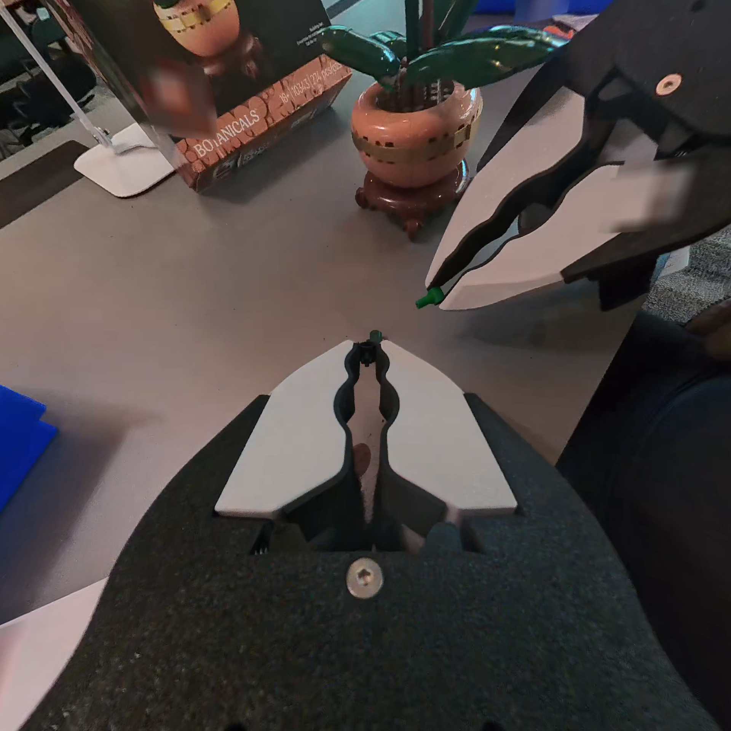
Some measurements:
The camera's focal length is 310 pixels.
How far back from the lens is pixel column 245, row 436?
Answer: The z-distance from the camera to pixel column 245, row 436 is 0.082 m.
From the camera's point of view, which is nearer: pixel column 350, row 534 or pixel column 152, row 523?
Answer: Between pixel column 350, row 534 and pixel column 152, row 523, the one closer to the camera is pixel column 152, row 523.
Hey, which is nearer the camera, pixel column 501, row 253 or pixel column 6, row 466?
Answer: In this photo, of pixel column 501, row 253 and pixel column 6, row 466, the one closer to the camera is pixel column 501, row 253.
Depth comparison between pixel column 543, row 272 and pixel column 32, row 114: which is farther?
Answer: Depth comparison of pixel column 543, row 272 and pixel column 32, row 114: the farther is pixel column 32, row 114.
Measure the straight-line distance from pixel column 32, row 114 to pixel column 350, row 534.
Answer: The straight-line distance between pixel column 32, row 114 and pixel column 350, row 534 is 2.043 m.
